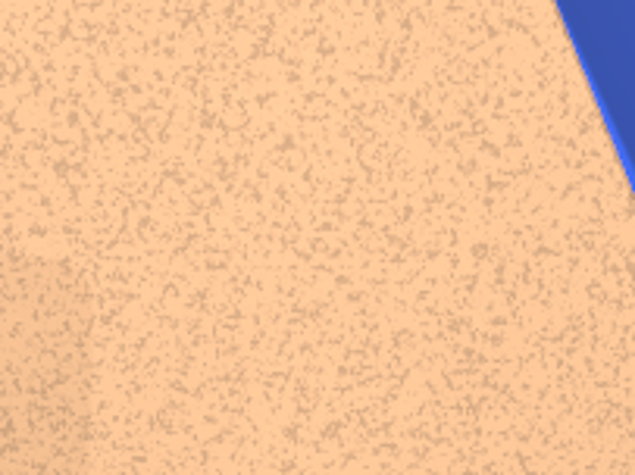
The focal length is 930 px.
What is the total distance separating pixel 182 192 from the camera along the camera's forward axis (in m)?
0.132

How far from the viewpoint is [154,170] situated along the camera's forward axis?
13.1 centimetres

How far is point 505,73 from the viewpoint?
0.130 metres

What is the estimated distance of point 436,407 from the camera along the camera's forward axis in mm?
136

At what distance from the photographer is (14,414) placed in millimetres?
135
